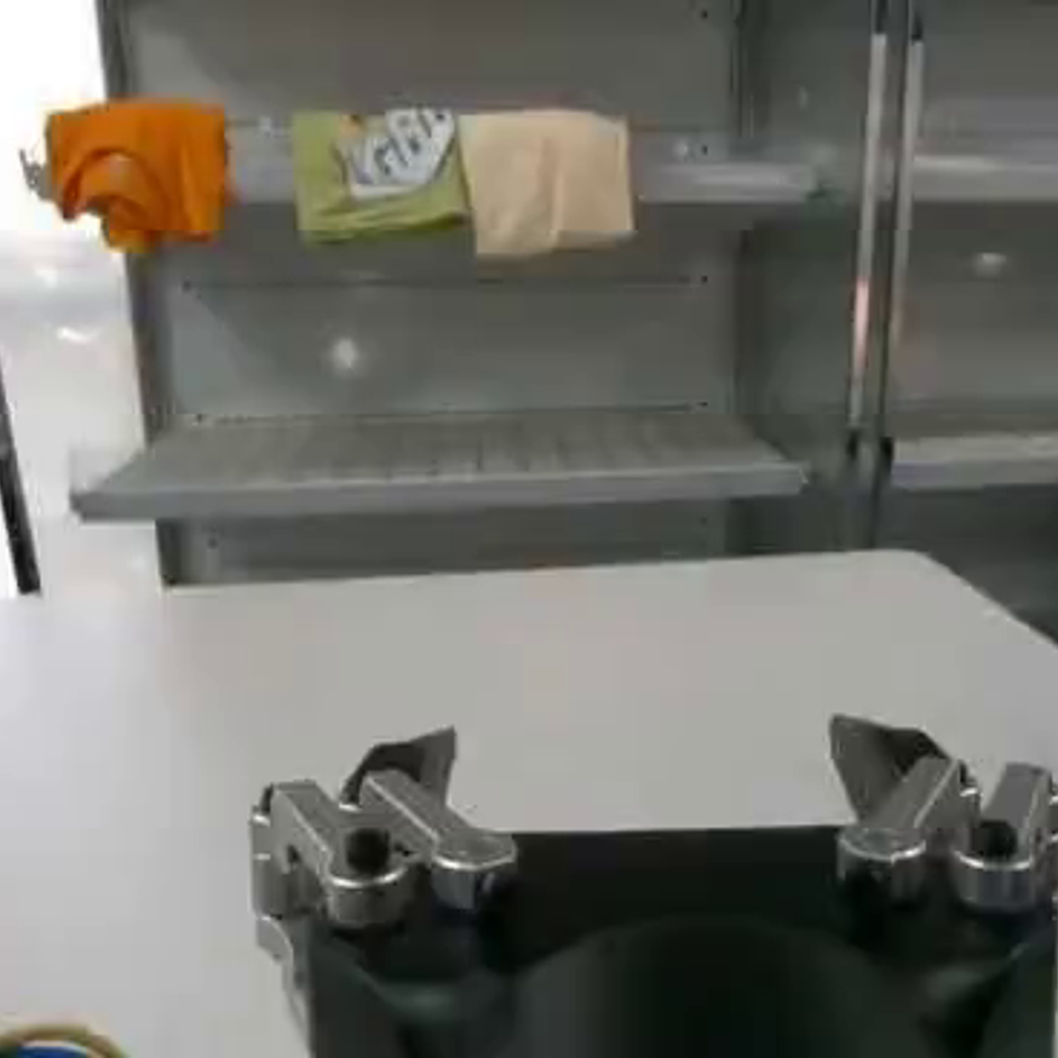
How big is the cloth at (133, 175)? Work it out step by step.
Actual span ~ 18.4 cm
Edges: (52, 181), (227, 169)
Apparent span = sqrt((227 - 52)**2 + (181 - 169)**2) = 175 px
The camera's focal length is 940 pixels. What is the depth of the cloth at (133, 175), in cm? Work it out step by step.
Depth = focal length * actual span / apparent span = 940 * 18.4 / 175 = 98.8 cm
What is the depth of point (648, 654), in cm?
51.1
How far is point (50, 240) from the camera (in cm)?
153.4
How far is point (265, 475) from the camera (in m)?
1.152
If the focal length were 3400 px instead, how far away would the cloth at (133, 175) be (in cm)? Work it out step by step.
Depth = focal length * actual span / apparent span = 3400 * 18.4 / 175 = 357.5 cm
